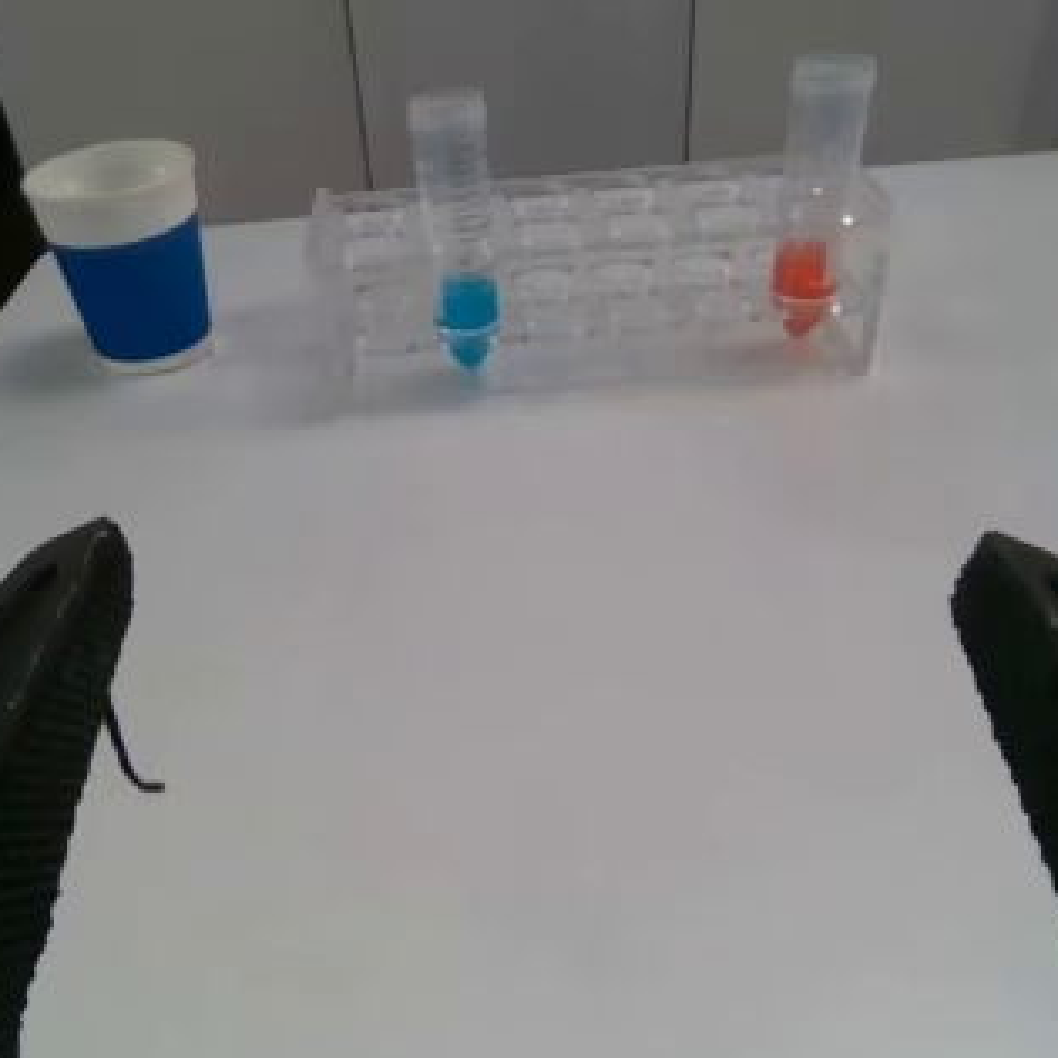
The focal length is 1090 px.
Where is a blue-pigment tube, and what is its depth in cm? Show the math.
Pixel: (448, 115)
Edges: (446, 91), (464, 362)
Apparent size = sqrt((464 - 446)**2 + (362 - 91)**2) = 272 px
True size ~ 10.9 cm
Distance from the camera = focal length * true size / apparent size = 1090 * 10.9 / 272 = 43.7 cm
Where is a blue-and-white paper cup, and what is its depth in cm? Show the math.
Pixel: (112, 196)
Edges: (106, 146), (130, 370)
Apparent size = sqrt((130 - 106)**2 + (370 - 146)**2) = 225 px
True size ~ 10.5 cm
Distance from the camera = focal length * true size / apparent size = 1090 * 10.5 / 225 = 50.9 cm
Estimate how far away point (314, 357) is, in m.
0.523
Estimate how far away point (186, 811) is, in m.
0.319
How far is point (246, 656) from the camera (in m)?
0.367
